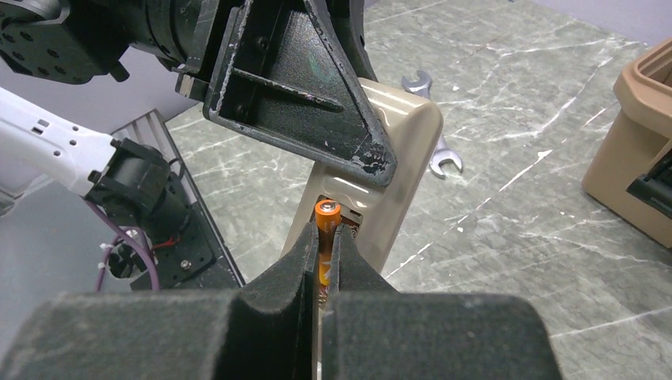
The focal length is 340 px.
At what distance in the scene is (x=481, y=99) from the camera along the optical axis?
0.54m

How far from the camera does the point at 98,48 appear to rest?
0.689ft

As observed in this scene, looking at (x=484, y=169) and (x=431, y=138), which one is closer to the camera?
(x=431, y=138)

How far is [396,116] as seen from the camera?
5.51 inches

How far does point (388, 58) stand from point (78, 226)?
23.68 inches

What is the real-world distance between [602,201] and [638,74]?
0.561 ft

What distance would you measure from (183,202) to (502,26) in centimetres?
63.3

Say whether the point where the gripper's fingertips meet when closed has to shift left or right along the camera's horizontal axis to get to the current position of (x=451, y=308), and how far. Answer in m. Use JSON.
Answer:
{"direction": "right", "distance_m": 0.016}

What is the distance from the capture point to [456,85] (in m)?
0.57

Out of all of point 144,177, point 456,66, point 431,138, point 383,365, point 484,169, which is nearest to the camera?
point 383,365

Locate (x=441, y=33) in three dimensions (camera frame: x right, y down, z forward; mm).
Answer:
(190, -296, 653)

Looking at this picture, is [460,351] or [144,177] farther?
[144,177]

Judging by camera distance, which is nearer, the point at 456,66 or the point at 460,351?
the point at 460,351

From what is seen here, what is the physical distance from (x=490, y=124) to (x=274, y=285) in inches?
19.67

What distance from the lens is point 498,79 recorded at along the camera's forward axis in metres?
0.56

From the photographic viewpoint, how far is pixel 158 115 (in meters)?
0.68

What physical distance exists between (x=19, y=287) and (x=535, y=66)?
862 millimetres

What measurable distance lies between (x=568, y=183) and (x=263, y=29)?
1.418 feet

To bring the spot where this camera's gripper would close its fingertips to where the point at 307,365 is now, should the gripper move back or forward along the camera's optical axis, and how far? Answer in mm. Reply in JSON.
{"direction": "back", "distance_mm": 83}

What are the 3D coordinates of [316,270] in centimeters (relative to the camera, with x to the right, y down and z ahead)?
(-0.7, 2.2, 9.3)

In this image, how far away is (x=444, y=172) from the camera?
0.48 metres

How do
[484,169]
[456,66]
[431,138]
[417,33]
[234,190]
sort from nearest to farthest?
1. [431,138]
2. [484,169]
3. [234,190]
4. [456,66]
5. [417,33]

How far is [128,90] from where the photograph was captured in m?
0.64

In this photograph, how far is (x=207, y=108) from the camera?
0.15 m

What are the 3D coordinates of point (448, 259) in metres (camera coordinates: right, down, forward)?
(0.126, 0.084, 0.406)

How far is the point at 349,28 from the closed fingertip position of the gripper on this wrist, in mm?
102

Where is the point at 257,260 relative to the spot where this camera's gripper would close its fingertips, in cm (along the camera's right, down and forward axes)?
(-10.6, 7.7, 30.5)
